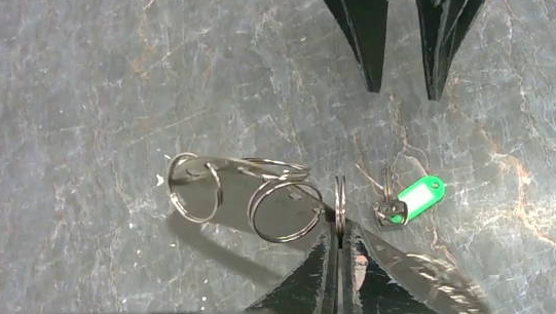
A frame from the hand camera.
(1) Roughly how far is the spot at pixel (82, 163) from the spot at pixel (141, 232) in the actual scene?
(A) 2.8 inches (B) 4.1 inches
Solution: (B)
(2) checking depth order, the spot at pixel (51, 78) or the spot at pixel (507, 284) nearer the camera?
(A) the spot at pixel (507, 284) (B) the spot at pixel (51, 78)
Solution: (A)
(3) camera to the spot at pixel (50, 229) distance pls
(A) 10.4 inches (B) 6.3 inches (C) 17.2 inches
Solution: (C)
(4) is the spot at pixel (94, 107) nearer to camera compared to the spot at pixel (141, 232)
(A) No (B) Yes
Solution: (A)
(5) i need the depth for the spot at pixel (495, 1)
(A) 30.9 inches (B) 14.4 inches
Solution: (B)
(6) please estimate depth for the spot at pixel (82, 163)
(A) 17.9 inches (B) 28.2 inches
Solution: (A)
